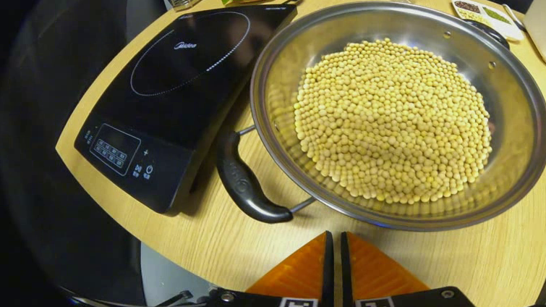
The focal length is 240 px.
Comparing how far the pot seen at (401,113) and the surface at (220,30) are from the camera, the nearer is the pot seen at (401,113).
The divided dish seen at (484,11) lies at a distance from the pot seen at (401,113) of about 16.5 in.
Between the induction cooktop seen at (177,87) and the surface at (184,142), the distance is 3.4 in.
The camera's distance to the divided dish seen at (484,11) comes out to 9.4 in.
From the look of it, the induction cooktop seen at (177,87) is 9.6 in from the camera.
The distance between the lens and the surface at (481,4) is 10.0 in.
The segment joining the surface at (495,70) and the surface at (220,30) has a length of 14.0 in.
The scene depth at the surface at (288,105) is 8.8 in.
